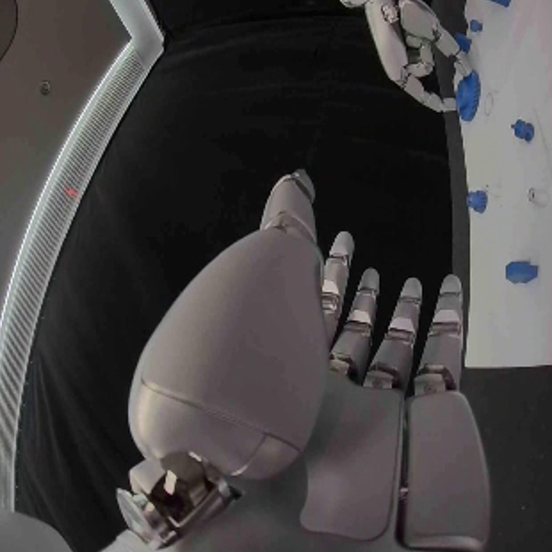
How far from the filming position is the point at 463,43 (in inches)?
8.29

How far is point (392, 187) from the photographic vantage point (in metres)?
0.57

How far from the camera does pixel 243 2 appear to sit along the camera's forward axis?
1.02 metres

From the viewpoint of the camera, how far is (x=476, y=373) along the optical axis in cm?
19.4

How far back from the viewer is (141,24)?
1105 mm

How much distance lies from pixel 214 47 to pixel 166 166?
695mm

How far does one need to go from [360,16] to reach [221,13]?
86.2 cm

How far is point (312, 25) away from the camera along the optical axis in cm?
89.4

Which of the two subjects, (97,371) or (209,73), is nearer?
(97,371)

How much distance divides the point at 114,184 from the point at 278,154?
84.0 centimetres

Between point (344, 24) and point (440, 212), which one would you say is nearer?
point (440, 212)

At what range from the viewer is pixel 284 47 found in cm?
89.5

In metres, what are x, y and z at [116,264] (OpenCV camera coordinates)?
(-0.629, -0.016, 0.853)

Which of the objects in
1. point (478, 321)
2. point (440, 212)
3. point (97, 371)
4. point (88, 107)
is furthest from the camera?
point (88, 107)

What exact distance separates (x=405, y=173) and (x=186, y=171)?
748 mm

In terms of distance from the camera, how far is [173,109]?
101.2 centimetres

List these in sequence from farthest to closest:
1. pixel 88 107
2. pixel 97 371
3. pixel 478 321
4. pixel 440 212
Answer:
pixel 88 107 > pixel 97 371 > pixel 440 212 > pixel 478 321

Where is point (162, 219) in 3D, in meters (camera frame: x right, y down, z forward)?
(-0.413, -0.154, 0.827)

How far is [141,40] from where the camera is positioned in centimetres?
114.8

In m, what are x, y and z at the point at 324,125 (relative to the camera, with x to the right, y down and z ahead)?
(0.156, -0.373, 0.694)

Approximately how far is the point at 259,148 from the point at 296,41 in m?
0.54

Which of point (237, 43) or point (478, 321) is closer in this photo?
point (478, 321)

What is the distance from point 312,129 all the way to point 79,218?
47.95 inches
